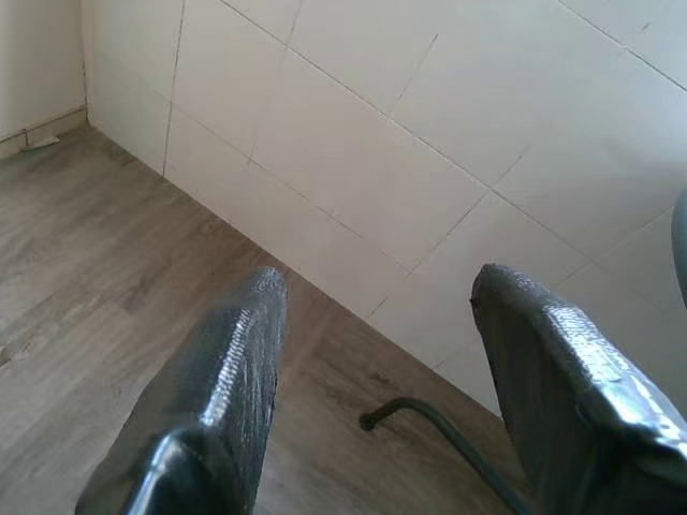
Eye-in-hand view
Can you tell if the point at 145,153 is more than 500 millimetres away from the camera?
Yes
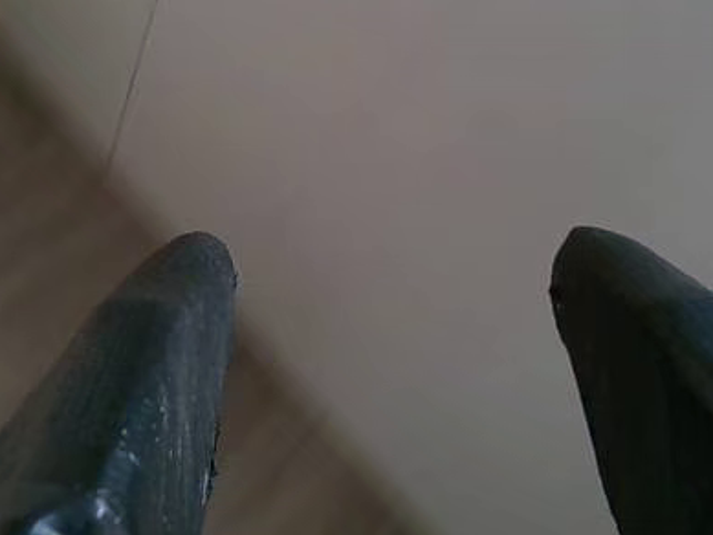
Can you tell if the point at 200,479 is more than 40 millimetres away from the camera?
Yes
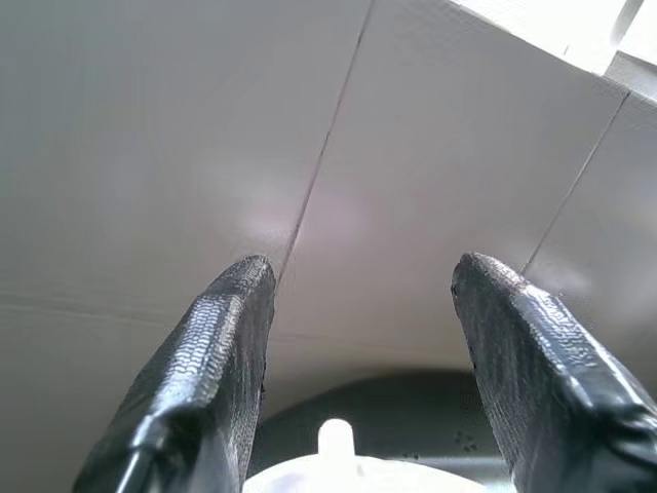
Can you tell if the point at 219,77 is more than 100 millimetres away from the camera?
Yes
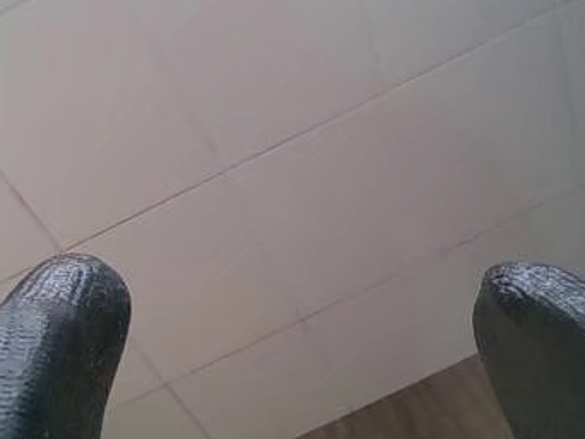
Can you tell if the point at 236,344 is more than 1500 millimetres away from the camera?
No
